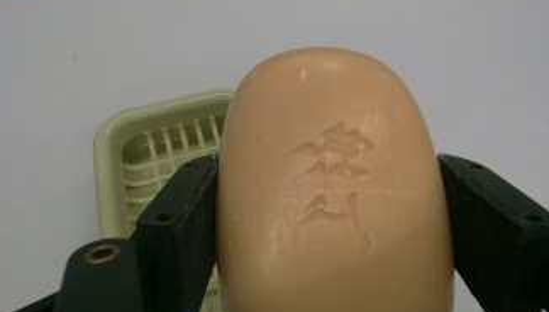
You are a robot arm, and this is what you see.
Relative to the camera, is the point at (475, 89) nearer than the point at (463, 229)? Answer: No
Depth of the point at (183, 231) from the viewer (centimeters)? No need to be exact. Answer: 7 cm
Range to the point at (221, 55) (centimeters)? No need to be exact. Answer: 26 cm
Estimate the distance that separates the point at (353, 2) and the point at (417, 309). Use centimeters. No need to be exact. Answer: 27 cm
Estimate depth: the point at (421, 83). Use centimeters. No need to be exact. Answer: 25 cm
